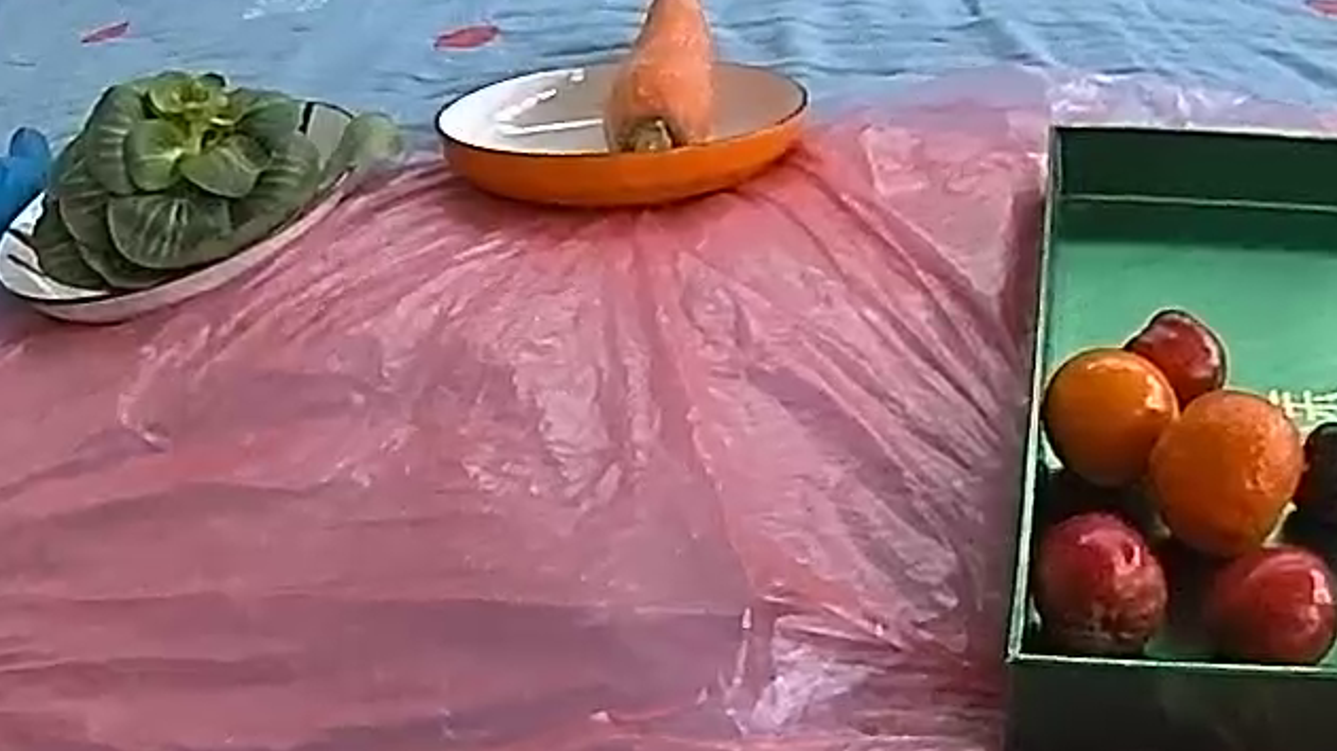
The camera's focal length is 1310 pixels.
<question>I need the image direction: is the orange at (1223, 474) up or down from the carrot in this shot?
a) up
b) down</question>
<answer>b)</answer>
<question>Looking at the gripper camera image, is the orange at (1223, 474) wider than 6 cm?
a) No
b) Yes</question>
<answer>a)</answer>
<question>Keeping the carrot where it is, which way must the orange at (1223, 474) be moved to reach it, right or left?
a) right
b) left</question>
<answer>b)</answer>
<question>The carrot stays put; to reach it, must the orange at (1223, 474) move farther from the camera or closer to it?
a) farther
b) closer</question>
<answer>a)</answer>
